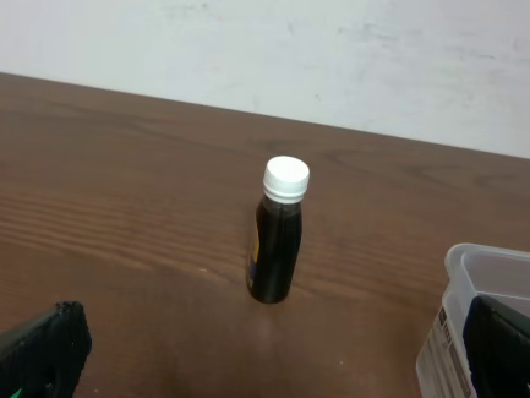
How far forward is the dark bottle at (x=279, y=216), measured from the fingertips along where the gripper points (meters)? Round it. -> Something like 0.16 m.
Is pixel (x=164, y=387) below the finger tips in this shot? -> Yep.
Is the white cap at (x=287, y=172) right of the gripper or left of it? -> Right, I think.
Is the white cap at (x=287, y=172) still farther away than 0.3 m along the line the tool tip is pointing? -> nope
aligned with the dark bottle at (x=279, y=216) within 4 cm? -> nope
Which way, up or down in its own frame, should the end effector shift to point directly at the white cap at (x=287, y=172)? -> You'd move down.
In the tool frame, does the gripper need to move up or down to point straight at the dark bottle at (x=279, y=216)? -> You'd move down.
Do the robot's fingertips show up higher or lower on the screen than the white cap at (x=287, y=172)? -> The robot's fingertips are lower in the picture.
